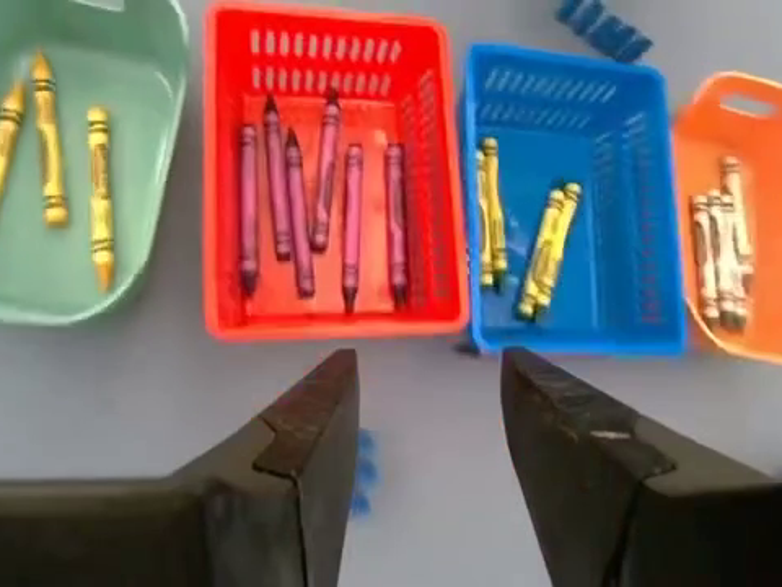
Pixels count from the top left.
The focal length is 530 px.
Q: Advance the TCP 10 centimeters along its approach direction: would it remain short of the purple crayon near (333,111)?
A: Yes
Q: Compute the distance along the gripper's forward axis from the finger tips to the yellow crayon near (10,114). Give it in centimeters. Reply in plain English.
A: Looking down the gripper's axis, the fingertips are behind the yellow crayon near (10,114) by 17.0 centimeters.
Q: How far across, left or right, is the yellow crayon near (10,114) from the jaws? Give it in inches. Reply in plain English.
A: Measured left/right from the fingertips, the yellow crayon near (10,114) sits 7.4 inches left.
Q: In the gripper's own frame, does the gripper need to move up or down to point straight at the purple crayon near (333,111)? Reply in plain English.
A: In the tool frame, pointing straight at the purple crayon near (333,111) requires the gripper to move up.
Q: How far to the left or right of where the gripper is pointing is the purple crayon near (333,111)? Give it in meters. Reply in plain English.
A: For the fingers to line up with the purple crayon near (333,111), the hand should shift 0.037 meters left.
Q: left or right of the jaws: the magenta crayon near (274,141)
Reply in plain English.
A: Relative to the gripper, the magenta crayon near (274,141) is on the left.
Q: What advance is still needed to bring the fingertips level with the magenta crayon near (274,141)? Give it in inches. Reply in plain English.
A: Only counting the approach direction, the magenta crayon near (274,141) is forward of the fingertip plane by 7.6 inches.
